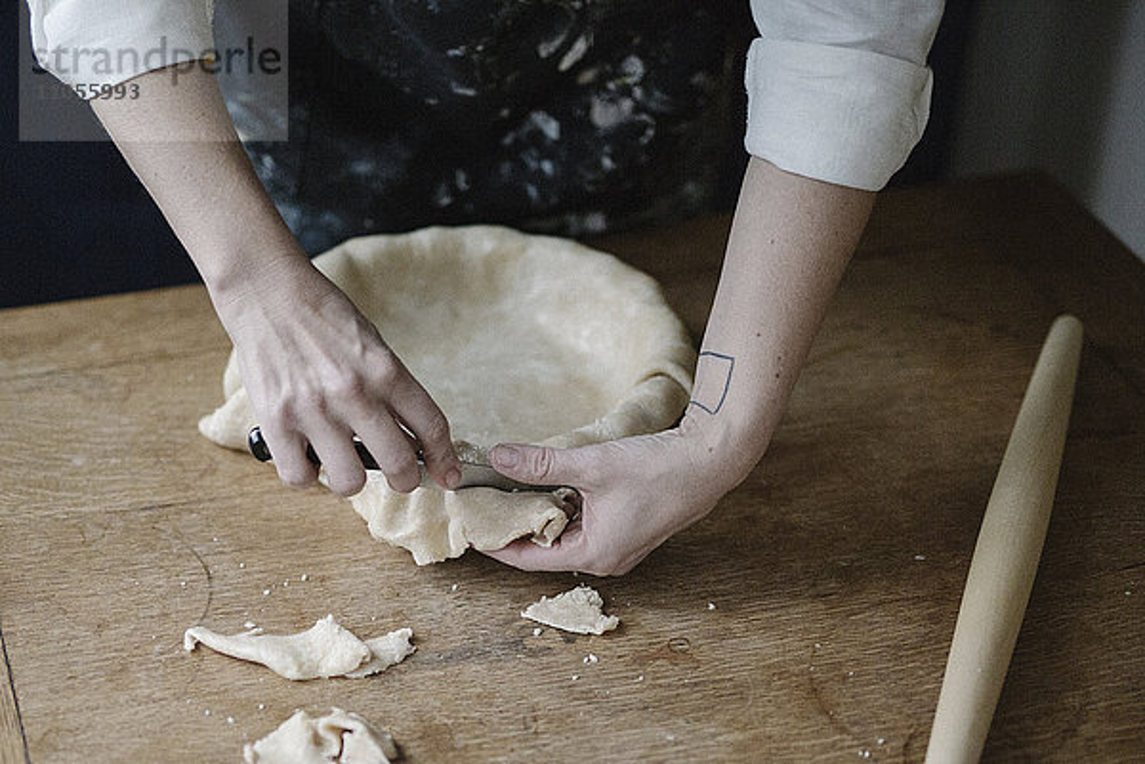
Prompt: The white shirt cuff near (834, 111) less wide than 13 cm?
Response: yes

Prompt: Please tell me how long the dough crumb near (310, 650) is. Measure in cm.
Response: 12.1 cm

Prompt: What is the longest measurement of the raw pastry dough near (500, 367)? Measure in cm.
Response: 31.6 cm

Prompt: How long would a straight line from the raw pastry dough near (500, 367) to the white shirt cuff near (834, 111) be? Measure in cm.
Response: 32.8 cm

